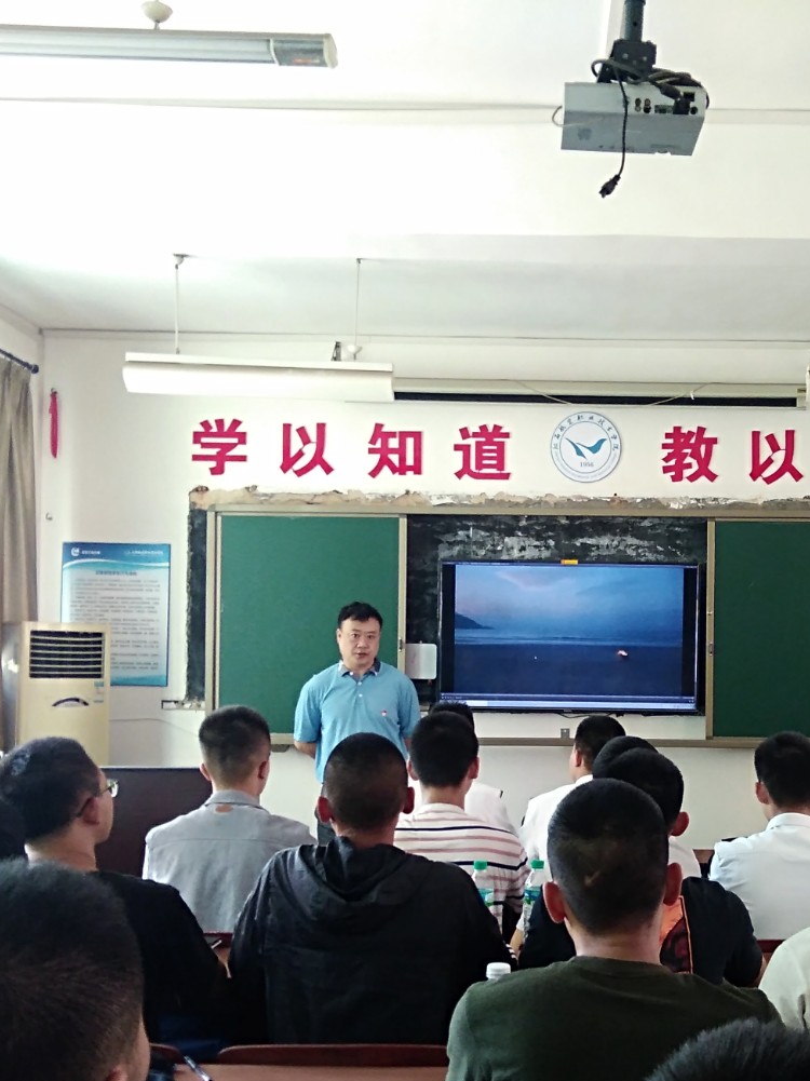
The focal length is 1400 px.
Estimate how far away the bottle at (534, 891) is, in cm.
330.4
